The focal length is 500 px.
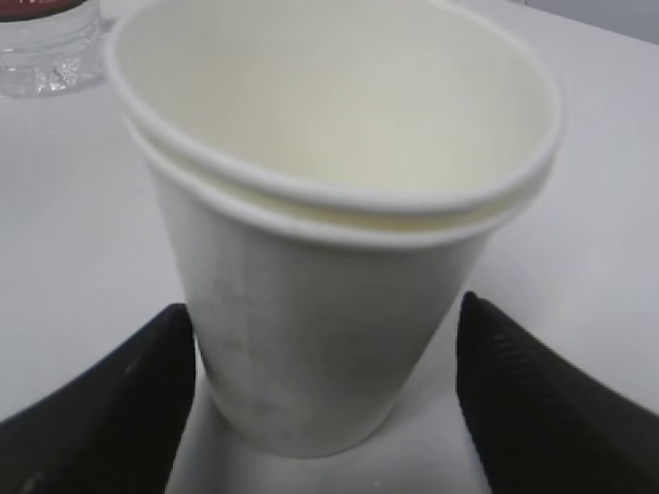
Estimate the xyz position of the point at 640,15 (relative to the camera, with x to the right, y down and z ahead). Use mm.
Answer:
(225, -155, 371)

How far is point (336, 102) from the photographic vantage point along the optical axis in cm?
12.1

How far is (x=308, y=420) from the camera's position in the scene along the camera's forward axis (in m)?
0.106

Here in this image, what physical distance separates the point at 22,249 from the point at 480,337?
0.486 feet

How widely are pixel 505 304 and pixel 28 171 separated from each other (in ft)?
0.602

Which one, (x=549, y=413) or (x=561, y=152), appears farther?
(x=561, y=152)

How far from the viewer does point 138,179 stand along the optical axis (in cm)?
19.8

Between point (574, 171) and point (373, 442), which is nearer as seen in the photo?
point (373, 442)

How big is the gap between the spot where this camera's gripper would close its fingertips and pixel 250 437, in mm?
31

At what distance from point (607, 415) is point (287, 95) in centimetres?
8.9

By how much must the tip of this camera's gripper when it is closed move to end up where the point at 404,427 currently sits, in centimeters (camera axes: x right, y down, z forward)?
(1.9, 2.5, 0.7)

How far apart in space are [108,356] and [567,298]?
13.4cm

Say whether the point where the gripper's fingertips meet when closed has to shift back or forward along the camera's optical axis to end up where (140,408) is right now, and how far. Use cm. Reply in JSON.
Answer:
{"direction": "back", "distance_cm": 3.4}

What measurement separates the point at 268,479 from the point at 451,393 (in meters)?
0.052

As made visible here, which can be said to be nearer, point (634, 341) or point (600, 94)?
point (634, 341)

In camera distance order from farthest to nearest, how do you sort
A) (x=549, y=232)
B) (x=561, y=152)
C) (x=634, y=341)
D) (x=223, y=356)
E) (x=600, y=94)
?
(x=600, y=94)
(x=561, y=152)
(x=549, y=232)
(x=634, y=341)
(x=223, y=356)

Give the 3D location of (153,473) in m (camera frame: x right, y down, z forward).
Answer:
(-0.033, 0.045, 0.094)

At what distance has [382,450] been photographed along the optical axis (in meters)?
0.123

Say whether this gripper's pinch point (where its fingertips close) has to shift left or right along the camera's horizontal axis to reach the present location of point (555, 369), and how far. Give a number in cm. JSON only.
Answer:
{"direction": "right", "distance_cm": 4.0}

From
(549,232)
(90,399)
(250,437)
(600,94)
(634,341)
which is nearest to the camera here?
(90,399)

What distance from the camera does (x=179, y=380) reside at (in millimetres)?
107

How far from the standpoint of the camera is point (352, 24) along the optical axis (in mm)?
113

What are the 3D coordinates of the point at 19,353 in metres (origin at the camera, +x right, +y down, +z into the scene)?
(-0.086, 0.034, 0.139)

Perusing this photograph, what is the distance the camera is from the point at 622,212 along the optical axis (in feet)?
0.638

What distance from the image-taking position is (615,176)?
0.212 meters

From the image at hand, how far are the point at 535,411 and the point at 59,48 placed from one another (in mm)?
240

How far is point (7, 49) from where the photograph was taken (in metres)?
0.220
